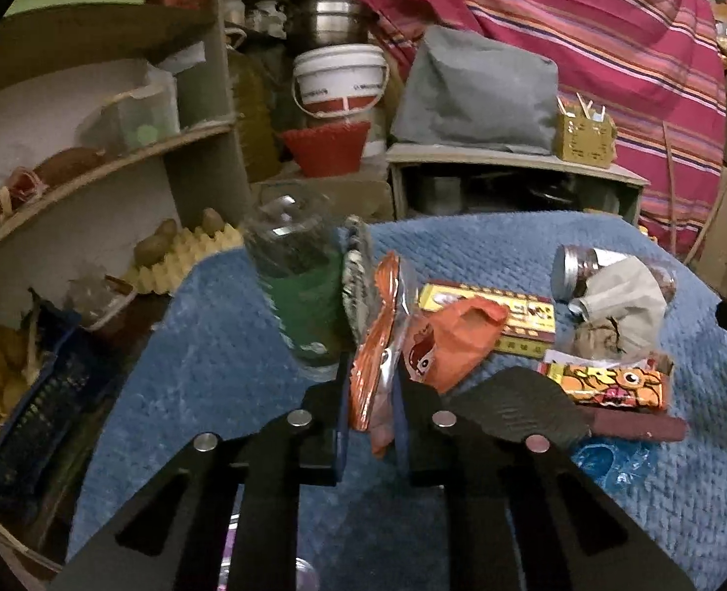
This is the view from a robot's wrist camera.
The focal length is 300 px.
Order the crinkly orange plastic snack wrapper located at (x=374, y=347) and the spot at (x=455, y=153) by distance to the camera: which is closest? The crinkly orange plastic snack wrapper located at (x=374, y=347)
Which is further into the scene, the spot at (x=230, y=261) or the spot at (x=422, y=82)? The spot at (x=422, y=82)
Which of the two, the spot at (x=564, y=97) or the spot at (x=175, y=262), is further from the camera? The spot at (x=564, y=97)
Is the spot at (x=190, y=132) set back farther from the camera than the spot at (x=246, y=123)? Reply YES or NO. NO
The crinkly orange plastic snack wrapper located at (x=374, y=347) and the spot at (x=230, y=261): distance in cm? About 33.3cm
